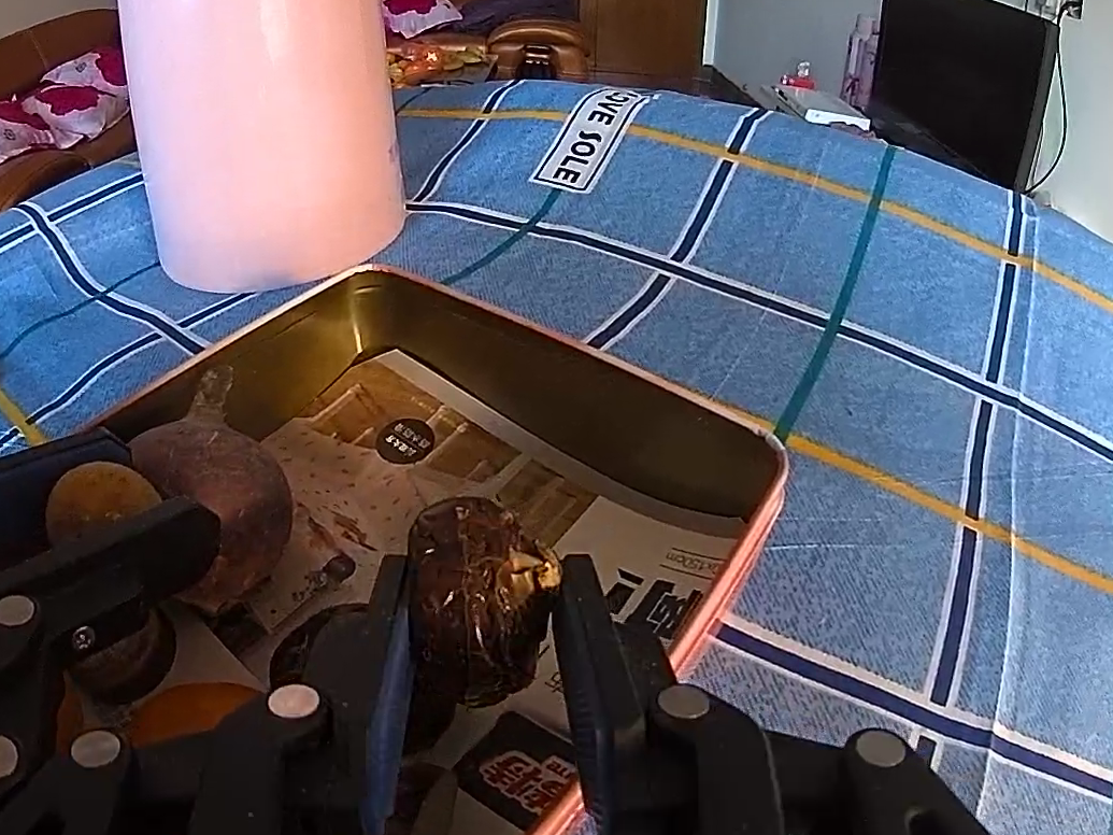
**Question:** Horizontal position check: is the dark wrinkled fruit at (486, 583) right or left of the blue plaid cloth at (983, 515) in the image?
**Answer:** left

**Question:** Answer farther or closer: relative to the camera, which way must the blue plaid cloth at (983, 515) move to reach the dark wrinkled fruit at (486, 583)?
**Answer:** closer

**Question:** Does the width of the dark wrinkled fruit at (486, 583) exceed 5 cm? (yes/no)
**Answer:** no

